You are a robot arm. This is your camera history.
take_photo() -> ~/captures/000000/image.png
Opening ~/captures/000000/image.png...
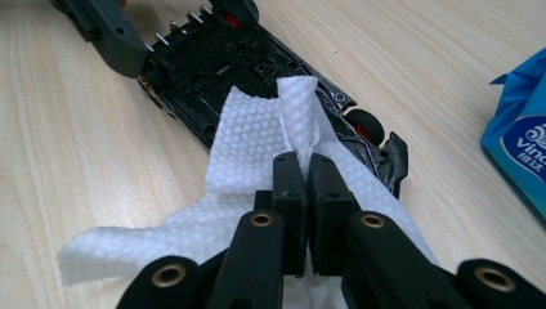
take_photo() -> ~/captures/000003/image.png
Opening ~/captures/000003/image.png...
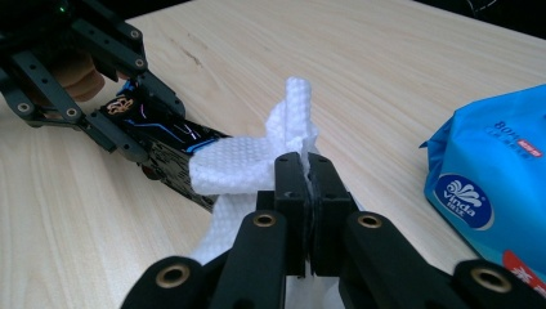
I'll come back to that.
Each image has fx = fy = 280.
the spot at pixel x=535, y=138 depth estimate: 0.147 meters.
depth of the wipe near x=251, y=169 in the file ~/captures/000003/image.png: 0.106 meters.
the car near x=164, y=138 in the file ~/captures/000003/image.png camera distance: 0.159 meters.
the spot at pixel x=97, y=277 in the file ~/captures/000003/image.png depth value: 0.168 meters.
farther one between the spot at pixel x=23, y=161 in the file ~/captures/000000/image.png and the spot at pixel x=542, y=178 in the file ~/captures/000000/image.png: The spot at pixel x=23, y=161 in the file ~/captures/000000/image.png.
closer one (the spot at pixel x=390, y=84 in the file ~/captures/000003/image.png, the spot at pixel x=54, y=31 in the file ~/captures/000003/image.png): The spot at pixel x=54, y=31 in the file ~/captures/000003/image.png.
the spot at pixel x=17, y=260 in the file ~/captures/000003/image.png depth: 0.178 meters.
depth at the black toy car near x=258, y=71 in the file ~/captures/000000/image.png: 0.147 meters.
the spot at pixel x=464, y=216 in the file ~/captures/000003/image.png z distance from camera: 0.157 meters.
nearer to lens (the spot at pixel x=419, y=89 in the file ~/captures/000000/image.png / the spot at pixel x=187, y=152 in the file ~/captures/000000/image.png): The spot at pixel x=187, y=152 in the file ~/captures/000000/image.png.
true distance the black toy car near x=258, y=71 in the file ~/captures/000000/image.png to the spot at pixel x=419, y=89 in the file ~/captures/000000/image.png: 0.109 meters.
